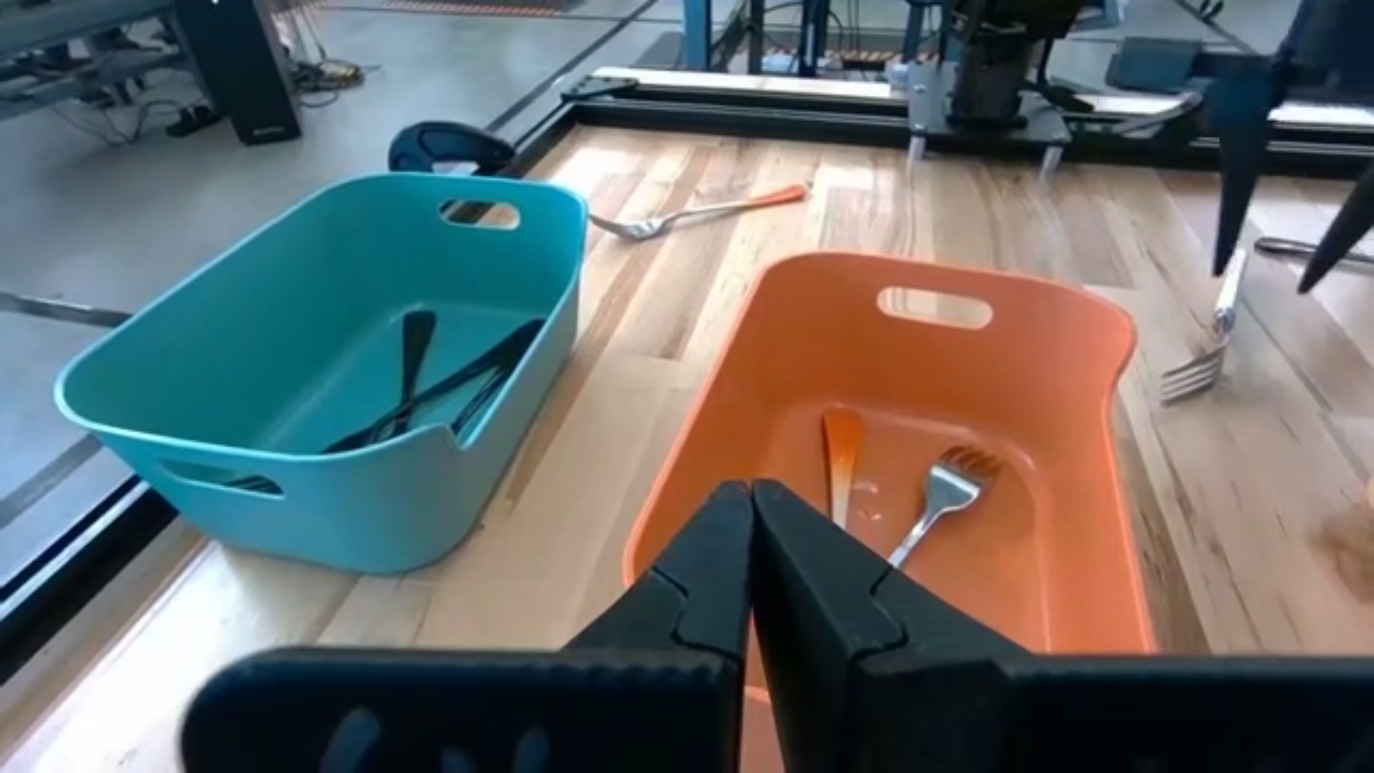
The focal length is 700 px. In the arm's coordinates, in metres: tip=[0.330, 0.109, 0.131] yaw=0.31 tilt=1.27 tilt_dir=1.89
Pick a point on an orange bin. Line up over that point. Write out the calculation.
Orange bin: pixel (975, 357)
Going straight down, the gripper lands: below the image
Gap right in the image ≈ 0.111 m
Gap up in the image ≈ 0.176 m
Image right, in the arm's axes = (cos(yaw), sin(yaw)) = (cos(0.31), sin(0.31)) = (0.952, 0.305)
Image up, in the arm's axes = (-sin(yaw), cos(yaw)) = (-0.305, 0.952)
Move = gap right * image right + gap up * image up = 0.111 * (0.952, 0.305) + 0.176 * (-0.305, 0.952) = (0.052, 0.201) m
New position = tip + move = (0.330, 0.109) + (0.052, 0.201) = (0.382, 0.310) m
Distance to move = sqrt(0.052^2 + 0.201^2) = 0.208 m
Lined up before the move (within 0.02 m)? 0.208 >= 0.02, so no
